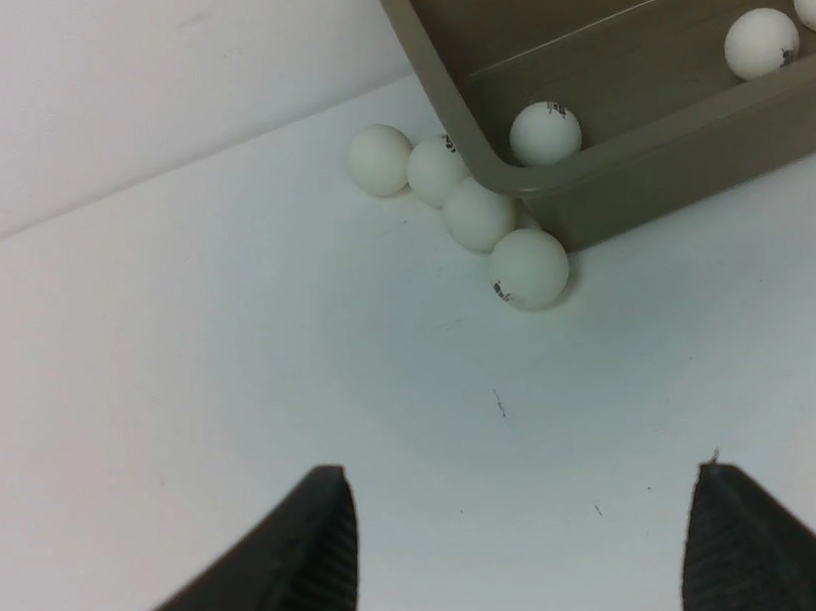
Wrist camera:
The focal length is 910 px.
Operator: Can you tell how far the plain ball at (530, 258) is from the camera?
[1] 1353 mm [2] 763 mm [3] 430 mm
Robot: [3] 430 mm
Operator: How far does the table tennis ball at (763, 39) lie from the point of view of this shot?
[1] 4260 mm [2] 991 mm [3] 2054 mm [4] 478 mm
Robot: [4] 478 mm
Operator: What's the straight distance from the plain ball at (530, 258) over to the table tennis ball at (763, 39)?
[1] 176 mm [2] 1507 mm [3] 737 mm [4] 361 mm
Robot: [1] 176 mm
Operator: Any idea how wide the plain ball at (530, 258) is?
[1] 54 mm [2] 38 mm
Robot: [2] 38 mm
